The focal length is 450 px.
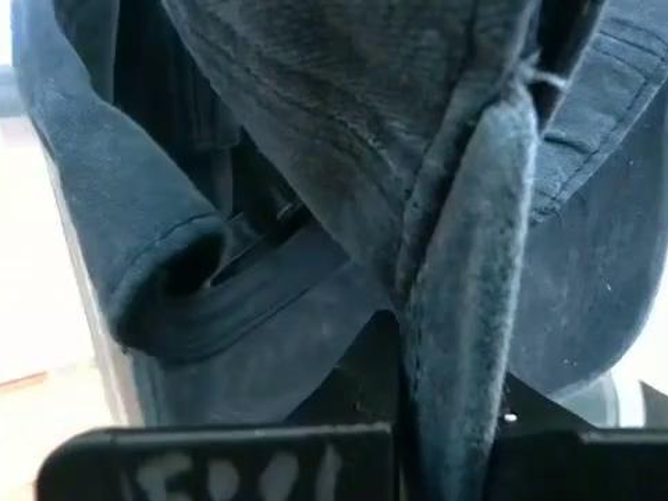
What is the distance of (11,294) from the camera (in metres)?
0.236

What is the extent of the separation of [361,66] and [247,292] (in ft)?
0.449

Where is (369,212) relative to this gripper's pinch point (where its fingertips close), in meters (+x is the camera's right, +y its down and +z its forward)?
(-0.012, -0.028, -0.020)

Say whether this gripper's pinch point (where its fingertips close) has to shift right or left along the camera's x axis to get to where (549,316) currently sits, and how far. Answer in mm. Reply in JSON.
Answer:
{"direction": "right", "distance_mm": 58}

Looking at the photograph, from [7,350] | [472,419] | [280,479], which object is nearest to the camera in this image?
[280,479]

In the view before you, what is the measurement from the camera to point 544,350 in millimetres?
157

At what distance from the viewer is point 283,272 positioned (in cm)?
21.2

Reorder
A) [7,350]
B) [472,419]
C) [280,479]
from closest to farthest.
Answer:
[280,479], [472,419], [7,350]

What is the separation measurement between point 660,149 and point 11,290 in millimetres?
288

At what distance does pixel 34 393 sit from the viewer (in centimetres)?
23.2

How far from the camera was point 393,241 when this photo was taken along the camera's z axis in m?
0.084

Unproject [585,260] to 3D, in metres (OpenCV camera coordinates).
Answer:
(0.087, 0.004, 0.149)

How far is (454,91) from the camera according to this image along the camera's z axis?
0.232ft

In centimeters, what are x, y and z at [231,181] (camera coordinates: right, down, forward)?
(-4.8, -3.3, 22.0)

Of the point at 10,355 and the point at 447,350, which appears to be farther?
the point at 10,355

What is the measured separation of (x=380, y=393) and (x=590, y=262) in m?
0.117

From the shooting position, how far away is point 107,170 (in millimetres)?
123

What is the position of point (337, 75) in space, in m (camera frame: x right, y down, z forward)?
(0.001, -0.033, 0.086)

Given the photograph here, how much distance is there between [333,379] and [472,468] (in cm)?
2.4

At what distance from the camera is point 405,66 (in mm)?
76

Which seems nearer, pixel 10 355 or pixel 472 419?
pixel 472 419

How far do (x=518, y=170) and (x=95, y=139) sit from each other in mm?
110

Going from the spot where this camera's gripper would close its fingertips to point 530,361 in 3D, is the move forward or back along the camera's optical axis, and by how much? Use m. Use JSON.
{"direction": "forward", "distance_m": 0.050}

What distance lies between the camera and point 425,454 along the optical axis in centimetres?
7.1

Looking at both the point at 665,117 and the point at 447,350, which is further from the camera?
the point at 665,117

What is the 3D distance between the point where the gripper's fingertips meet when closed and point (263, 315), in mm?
108

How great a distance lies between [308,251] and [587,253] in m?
0.122
